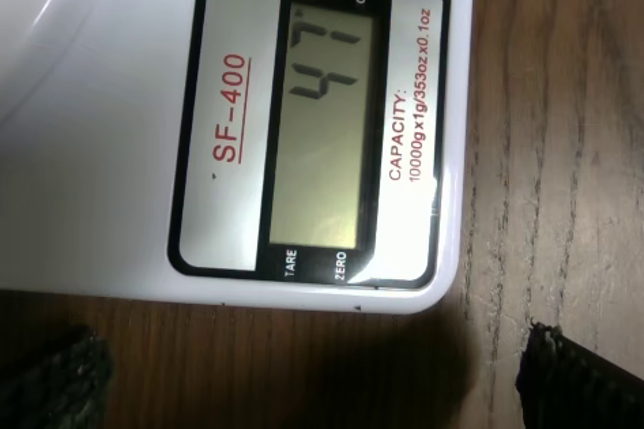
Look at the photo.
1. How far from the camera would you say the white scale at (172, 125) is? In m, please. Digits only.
0.090
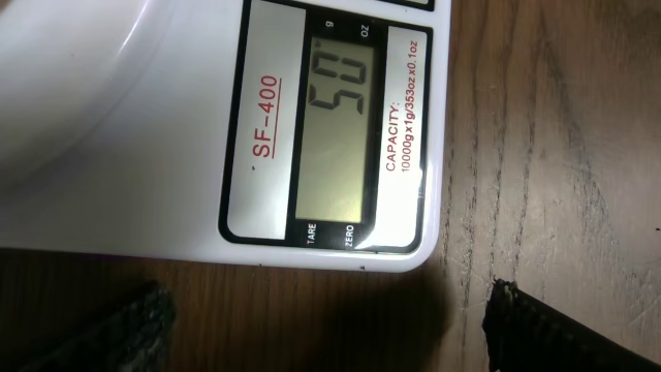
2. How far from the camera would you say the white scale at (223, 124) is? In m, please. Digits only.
0.090
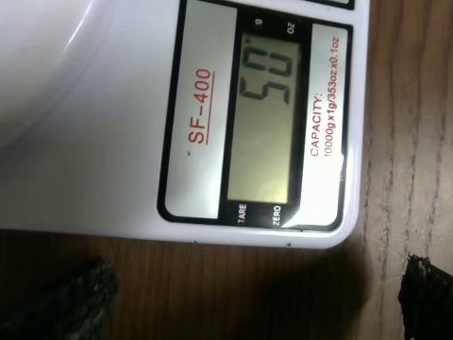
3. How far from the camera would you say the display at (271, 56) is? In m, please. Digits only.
0.098
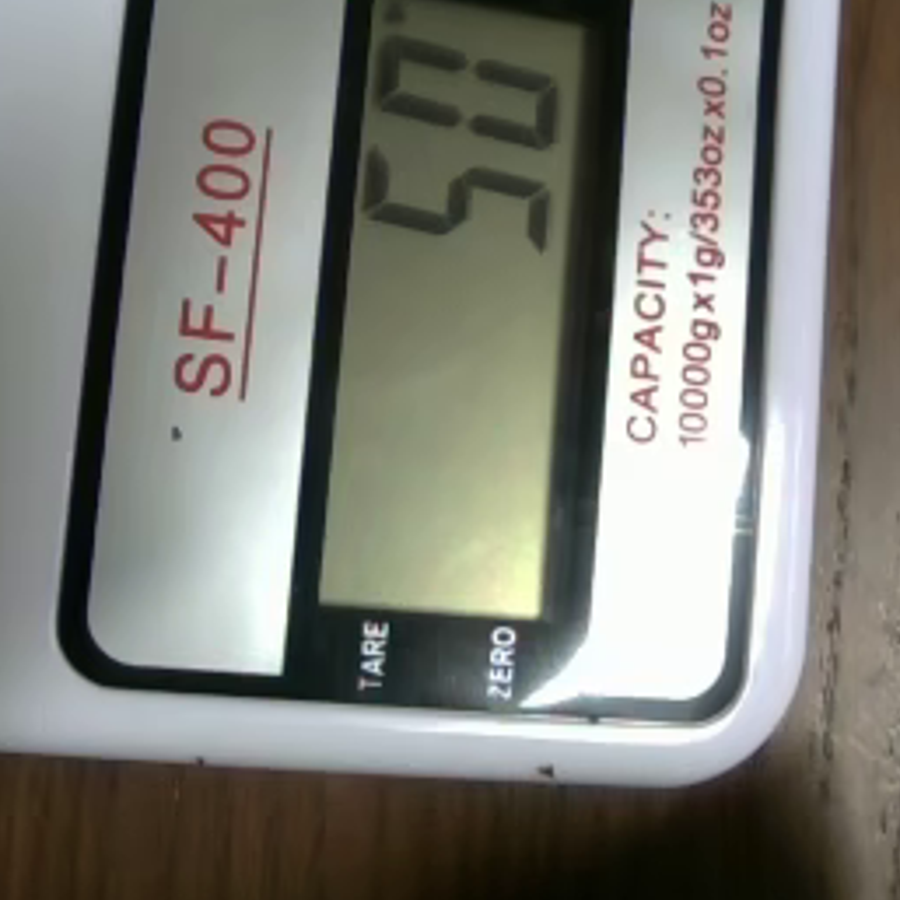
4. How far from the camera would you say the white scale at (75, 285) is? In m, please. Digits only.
0.090
